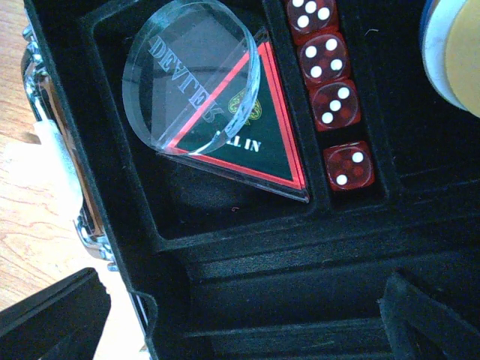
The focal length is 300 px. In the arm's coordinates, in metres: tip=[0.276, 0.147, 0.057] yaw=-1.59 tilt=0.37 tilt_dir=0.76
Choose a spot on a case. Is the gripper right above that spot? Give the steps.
Case: at (247, 256)
Spot straight below the gripper: (266, 240)
Gap right in the image ≈ -0.009 m
Gap up in the image ≈ -0.010 m
Image right, in the arm's axes = (cos(yaw), sin(yaw)) = (cos(-1.59), sin(-1.59)) = (-0.019, -1.000)
Image up, in the arm's axes = (-sin(yaw), cos(yaw)) = (1.000, -0.019)
Move = gap right × image right + gap up × image up = -0.009 × (-0.019, -1.000) + (-0.010) × (1.000, -0.019) = (-0.010, 0.009) m
Target = tip + move = (0.276, 0.147) + (-0.010, 0.009) = (0.266, 0.156) m
Length of the move = √((-0.010)² + 0.009²) = 0.013 m
Lined up (within 0.02 m)? 0.013 < 0.02, so yes
